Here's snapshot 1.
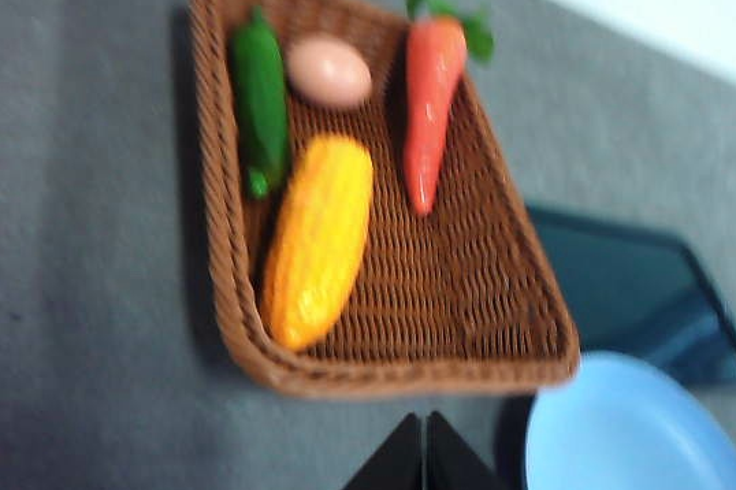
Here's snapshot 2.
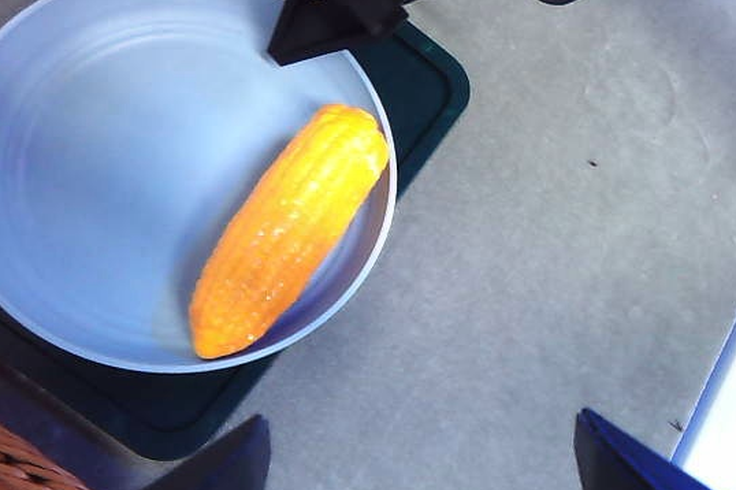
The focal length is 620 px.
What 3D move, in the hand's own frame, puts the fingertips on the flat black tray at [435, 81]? Should be 0.2in to the right, 2.0in up and 11.3in forward.
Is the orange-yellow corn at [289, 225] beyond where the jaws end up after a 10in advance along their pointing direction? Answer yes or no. no
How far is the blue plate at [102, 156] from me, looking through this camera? It's about 12.4in away.
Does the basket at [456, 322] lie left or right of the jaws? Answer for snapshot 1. Right.
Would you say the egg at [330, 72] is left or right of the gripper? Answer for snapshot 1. It's left for the egg at [330, 72].
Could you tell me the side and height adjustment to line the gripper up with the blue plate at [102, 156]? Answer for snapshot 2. Jog 6.5in to the left and 0.7in up.
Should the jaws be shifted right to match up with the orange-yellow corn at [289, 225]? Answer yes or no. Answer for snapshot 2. no
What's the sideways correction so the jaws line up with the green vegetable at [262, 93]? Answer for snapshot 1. For the green vegetable at [262, 93]: 3.9in to the left.
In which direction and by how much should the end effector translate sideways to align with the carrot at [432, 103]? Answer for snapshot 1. 0.2in to the right, roughly.
